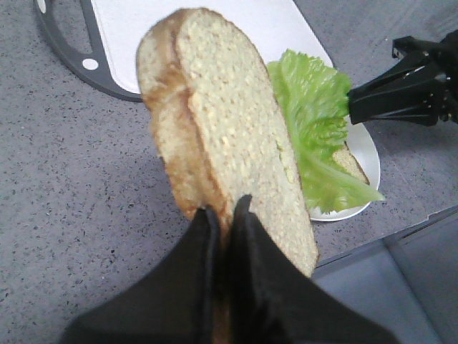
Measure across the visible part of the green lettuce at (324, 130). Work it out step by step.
Actual size ~ 15.1 cm
Opposite edges: (303, 54), (347, 208)
Size in pixels = sqrt((347 - 303)**2 + (208 - 54)**2) = 160 px
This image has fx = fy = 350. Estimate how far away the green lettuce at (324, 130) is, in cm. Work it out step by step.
Distance from the camera = focal length * actual size / size in pixels = 350 * 15.1 / 160 = 33.0 cm
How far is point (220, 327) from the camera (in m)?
0.108
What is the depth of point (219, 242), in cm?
11.1
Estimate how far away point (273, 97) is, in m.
0.181
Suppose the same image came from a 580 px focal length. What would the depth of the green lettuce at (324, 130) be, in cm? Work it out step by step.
Distance from the camera = focal length * actual size / size in pixels = 580 * 15.1 / 160 = 54.7 cm
